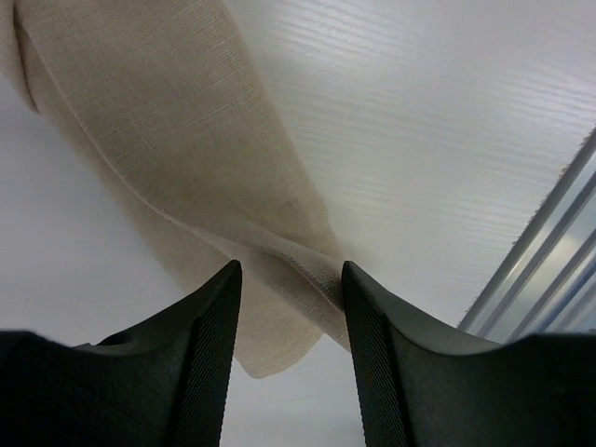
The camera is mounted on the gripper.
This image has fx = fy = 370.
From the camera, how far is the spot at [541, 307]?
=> ~10.5 in
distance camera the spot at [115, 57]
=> ~5.7 in
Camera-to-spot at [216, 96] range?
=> ~6.2 in
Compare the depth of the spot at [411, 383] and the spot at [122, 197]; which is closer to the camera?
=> the spot at [411, 383]
